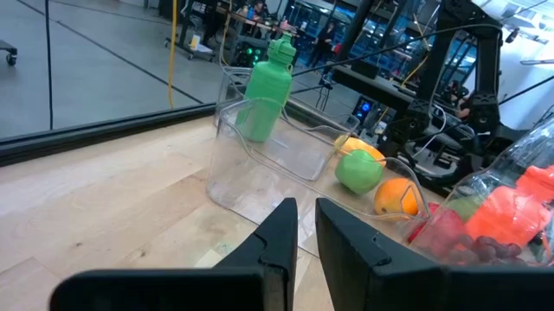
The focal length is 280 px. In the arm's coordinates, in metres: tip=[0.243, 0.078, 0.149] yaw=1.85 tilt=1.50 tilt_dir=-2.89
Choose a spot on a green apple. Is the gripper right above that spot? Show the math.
Green apple: pixel (358, 172)
Going straight down, the gripper lands: below the image
Offset right in the image ≈ 0.171 m
Offset up in the image ≈ 0.335 m
Image right, in the arm's axes = (cos(yaw), sin(yaw)) = (cos(1.85), sin(1.85)) = (-0.276, 0.961)
Image up, in the arm's axes = (-sin(yaw), cos(yaw)) = (-0.961, -0.276)
Move = offset right * image right + offset up * image up = 0.171 * (-0.276, 0.961) + 0.335 * (-0.961, -0.276) = (-0.369, 0.072) m
New position = tip + move = (0.243, 0.078) + (-0.369, 0.072) = (-0.126, 0.150) m
Length of the move = sqrt((-0.369)^2 + 0.072^2) = 0.376 m
Lined up (within 0.02 m)? 0.376 >= 0.02, so no
